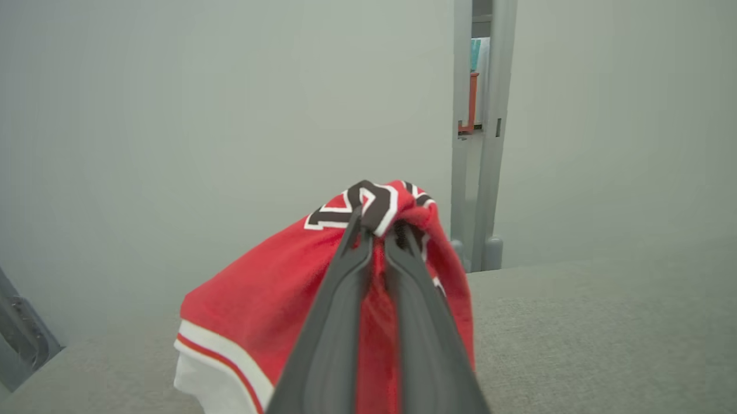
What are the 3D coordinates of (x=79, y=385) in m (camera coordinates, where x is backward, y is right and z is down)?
(-0.248, -0.268, 0.167)

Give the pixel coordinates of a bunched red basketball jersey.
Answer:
(258, 302)

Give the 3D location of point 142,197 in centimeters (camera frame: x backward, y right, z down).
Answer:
(-53.1, -43.1, -1.8)

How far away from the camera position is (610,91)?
51.5 centimetres

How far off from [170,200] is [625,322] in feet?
2.274

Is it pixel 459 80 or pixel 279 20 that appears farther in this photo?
pixel 459 80

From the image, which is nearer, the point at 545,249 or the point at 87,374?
the point at 87,374

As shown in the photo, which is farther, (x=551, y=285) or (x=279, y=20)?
(x=279, y=20)

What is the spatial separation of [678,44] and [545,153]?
1.034ft

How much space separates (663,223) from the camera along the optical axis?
662 mm

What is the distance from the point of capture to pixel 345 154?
0.529 meters

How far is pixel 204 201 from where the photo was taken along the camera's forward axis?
545 millimetres

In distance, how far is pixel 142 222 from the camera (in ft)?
1.813

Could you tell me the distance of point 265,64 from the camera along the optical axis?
1.479 ft

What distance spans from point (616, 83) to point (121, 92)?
88.3 centimetres

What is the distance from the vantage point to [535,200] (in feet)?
1.968

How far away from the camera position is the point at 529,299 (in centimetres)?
30.4

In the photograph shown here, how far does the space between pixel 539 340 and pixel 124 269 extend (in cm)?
76.0
